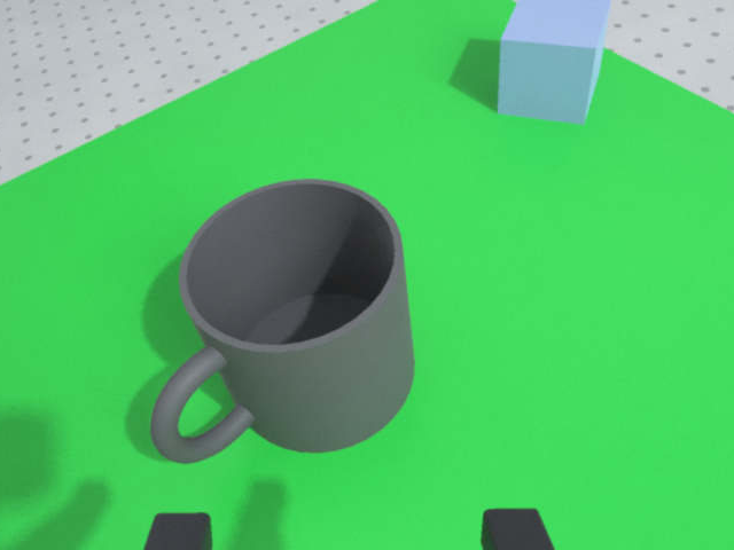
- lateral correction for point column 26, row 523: left
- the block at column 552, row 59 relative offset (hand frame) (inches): right: 4.7 / up: 2.8 / forward: 11.0
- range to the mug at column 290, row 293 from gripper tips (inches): 8.2
